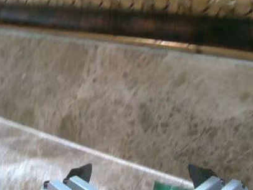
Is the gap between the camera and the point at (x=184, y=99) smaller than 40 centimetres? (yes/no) yes
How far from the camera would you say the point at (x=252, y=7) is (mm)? 179 millimetres
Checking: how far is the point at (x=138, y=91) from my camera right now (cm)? 25.3 centimetres
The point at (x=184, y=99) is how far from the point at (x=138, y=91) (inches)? 2.3 inches
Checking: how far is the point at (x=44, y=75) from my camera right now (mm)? 308 millimetres
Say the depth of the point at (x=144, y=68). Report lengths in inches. 9.5 inches
